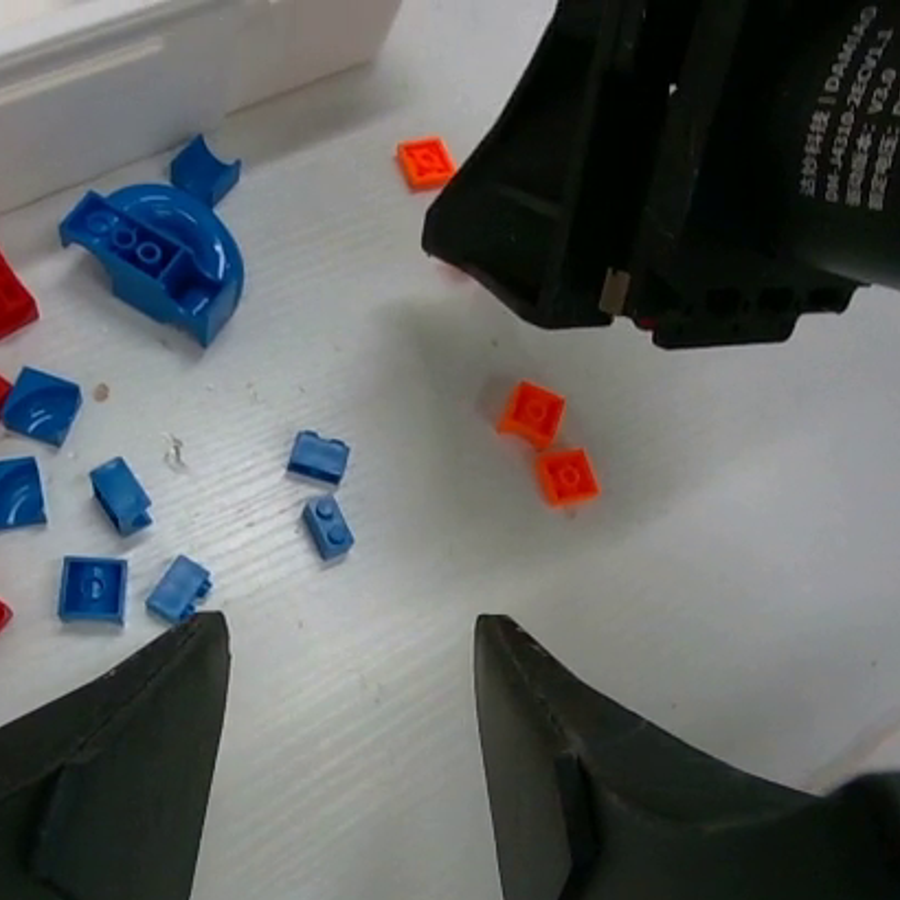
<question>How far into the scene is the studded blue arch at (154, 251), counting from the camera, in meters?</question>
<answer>Close to 0.239 meters.</answer>
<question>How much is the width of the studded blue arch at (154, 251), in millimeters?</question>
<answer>51 millimeters wide.</answer>
